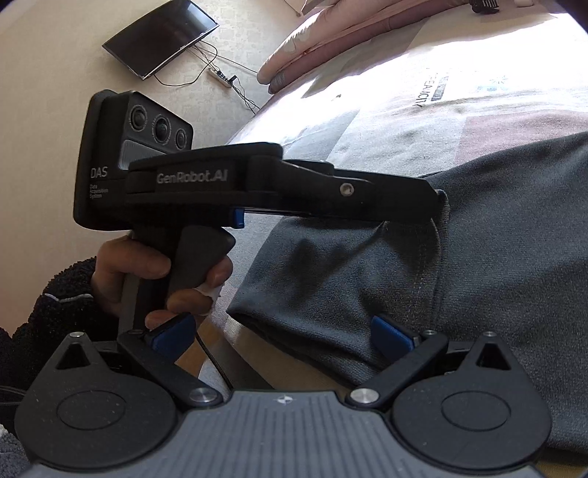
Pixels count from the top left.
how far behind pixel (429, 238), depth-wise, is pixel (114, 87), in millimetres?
approx. 1079 mm
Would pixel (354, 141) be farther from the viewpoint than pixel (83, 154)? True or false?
true
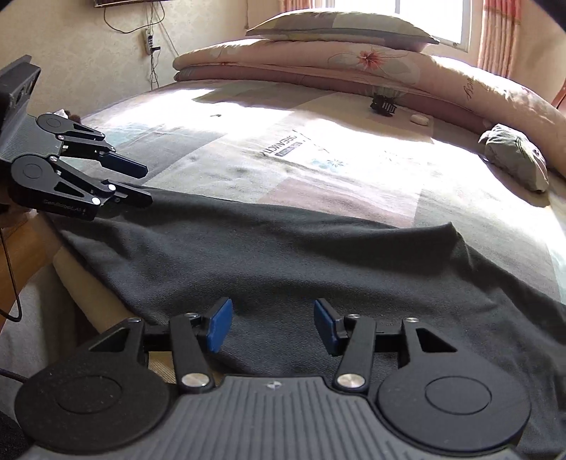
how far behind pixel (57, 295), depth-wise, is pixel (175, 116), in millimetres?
approx. 340 mm
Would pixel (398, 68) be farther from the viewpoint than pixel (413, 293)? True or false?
true
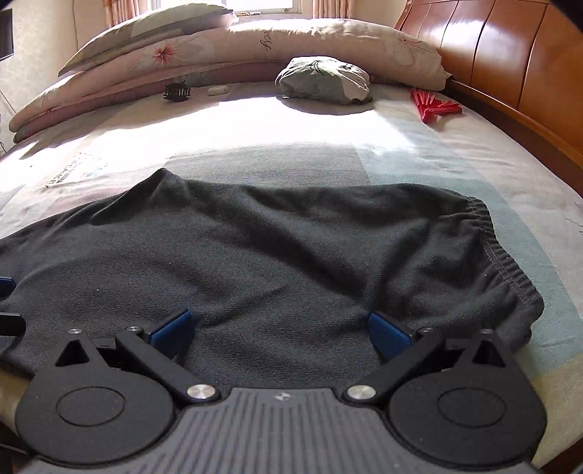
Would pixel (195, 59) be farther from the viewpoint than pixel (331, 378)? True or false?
true
